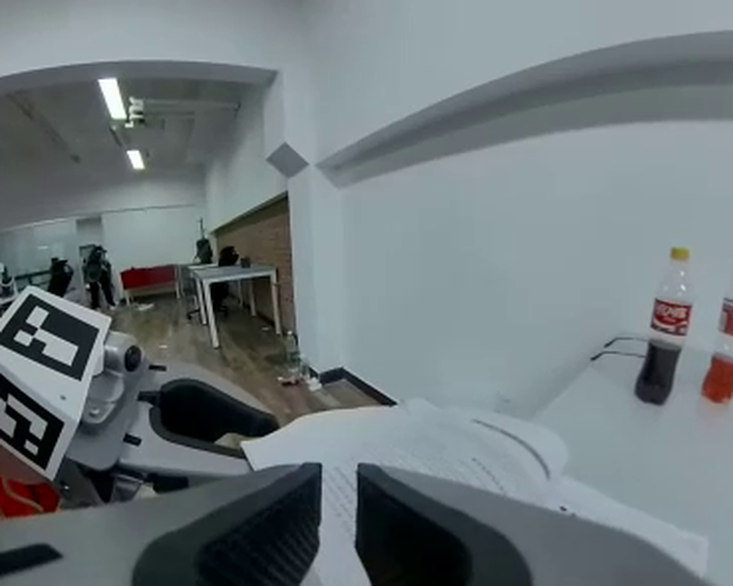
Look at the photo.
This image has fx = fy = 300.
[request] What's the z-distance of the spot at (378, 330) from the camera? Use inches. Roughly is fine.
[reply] 69 in
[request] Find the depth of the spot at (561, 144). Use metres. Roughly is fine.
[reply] 0.83 m
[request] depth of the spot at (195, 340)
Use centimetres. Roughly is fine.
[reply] 299 cm
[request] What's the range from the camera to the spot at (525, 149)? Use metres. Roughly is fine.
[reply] 0.93 m
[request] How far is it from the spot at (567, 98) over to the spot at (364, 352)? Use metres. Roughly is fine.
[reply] 1.63 m
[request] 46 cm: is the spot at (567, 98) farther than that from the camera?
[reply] Yes
